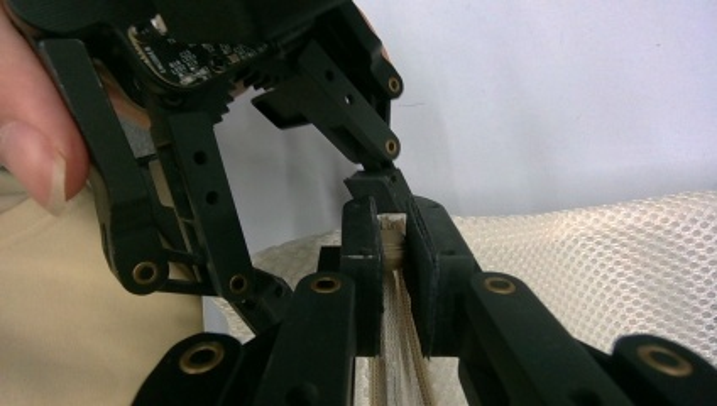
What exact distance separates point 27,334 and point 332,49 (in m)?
0.207

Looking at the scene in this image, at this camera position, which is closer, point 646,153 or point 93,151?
point 93,151

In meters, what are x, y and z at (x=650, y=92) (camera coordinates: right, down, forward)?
(0.160, -0.061, 0.200)

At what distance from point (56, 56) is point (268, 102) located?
7.8 cm

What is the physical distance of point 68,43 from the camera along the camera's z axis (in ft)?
0.281

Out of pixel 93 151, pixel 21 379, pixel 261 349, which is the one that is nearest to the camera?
pixel 261 349

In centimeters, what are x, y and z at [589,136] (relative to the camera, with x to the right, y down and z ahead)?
(12.3, -3.5, 19.4)

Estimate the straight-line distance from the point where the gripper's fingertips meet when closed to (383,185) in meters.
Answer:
0.027

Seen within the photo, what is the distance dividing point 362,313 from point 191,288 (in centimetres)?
6.3

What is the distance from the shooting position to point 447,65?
208 millimetres

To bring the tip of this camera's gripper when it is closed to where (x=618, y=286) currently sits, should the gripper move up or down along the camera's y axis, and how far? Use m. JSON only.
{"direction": "down", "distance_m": 0.030}

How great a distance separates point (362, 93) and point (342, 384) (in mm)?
127

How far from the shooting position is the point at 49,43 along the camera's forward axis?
83 mm

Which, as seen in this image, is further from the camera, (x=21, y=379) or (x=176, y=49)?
(x=21, y=379)

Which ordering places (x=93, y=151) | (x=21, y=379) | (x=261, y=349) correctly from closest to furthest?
(x=261, y=349)
(x=93, y=151)
(x=21, y=379)

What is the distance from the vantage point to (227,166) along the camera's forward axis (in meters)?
0.196

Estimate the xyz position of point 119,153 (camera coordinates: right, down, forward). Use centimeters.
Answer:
(-6.0, -1.2, 9.1)

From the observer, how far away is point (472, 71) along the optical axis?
20.6 cm

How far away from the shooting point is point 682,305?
0.149m

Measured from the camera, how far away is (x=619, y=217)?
6.19 inches

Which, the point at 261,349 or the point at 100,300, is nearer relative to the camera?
the point at 261,349

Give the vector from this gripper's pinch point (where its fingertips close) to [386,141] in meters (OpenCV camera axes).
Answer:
(0.003, -0.031, 0.035)

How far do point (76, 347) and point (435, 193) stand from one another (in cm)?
20.2

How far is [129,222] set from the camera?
0.094 metres

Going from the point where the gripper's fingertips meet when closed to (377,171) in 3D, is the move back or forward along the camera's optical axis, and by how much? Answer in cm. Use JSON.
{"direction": "forward", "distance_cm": 3.7}

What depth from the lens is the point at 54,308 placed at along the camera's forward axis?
0.636ft

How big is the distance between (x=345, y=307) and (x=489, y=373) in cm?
2.7
